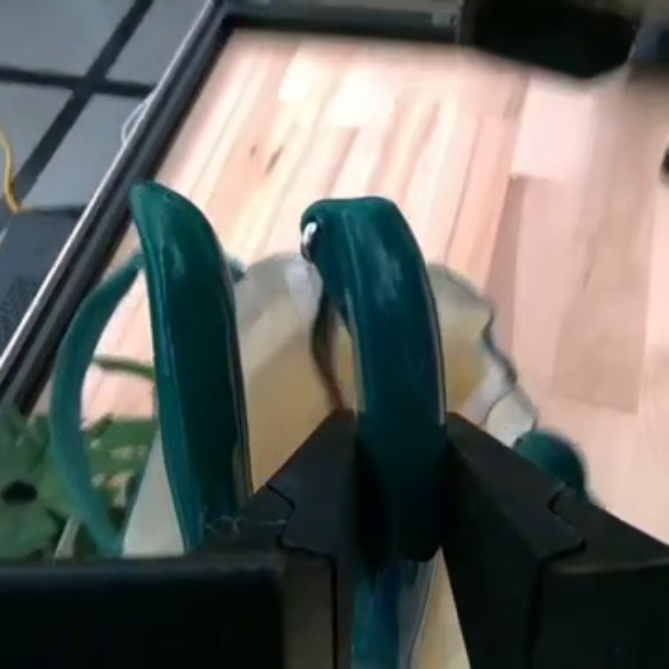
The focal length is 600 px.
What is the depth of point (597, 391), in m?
0.331
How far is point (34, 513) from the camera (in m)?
0.229
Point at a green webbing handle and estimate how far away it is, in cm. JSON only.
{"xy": [361, 248], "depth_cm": 9.0}
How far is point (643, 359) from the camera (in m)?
0.336
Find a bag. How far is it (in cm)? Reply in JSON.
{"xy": [419, 359], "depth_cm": 8.9}
